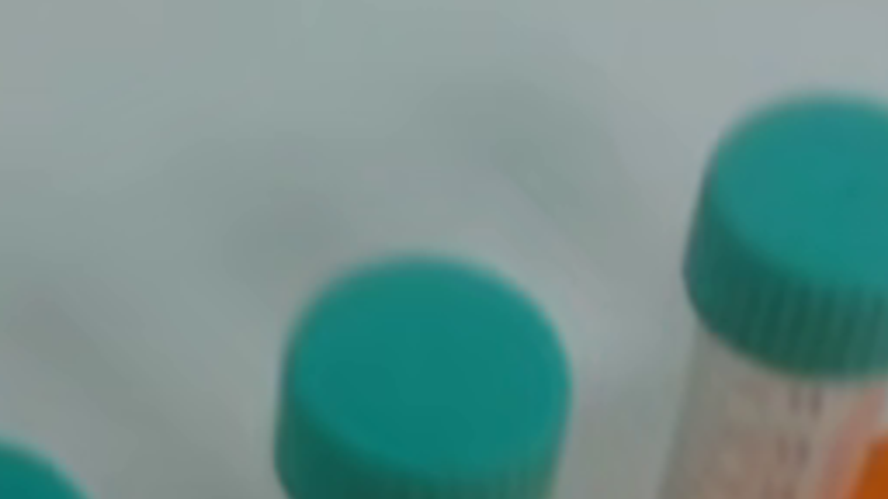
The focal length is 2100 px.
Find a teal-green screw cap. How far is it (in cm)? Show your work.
Position in the image: (834, 226)
Edge pixels: (791, 371), (872, 102)
Size in the image = sqrt((872 - 791)^2 + (371 - 102)^2) = 281 px
Actual size ≈ 2.3 cm
Distance from the camera = focal length * actual size / size in the image = 2100 * 2.3 / 281 = 17.2 cm
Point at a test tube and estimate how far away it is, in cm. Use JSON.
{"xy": [424, 375], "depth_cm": 15.8}
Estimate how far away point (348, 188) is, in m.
0.349
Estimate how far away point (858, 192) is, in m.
0.166
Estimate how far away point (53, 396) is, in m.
0.321
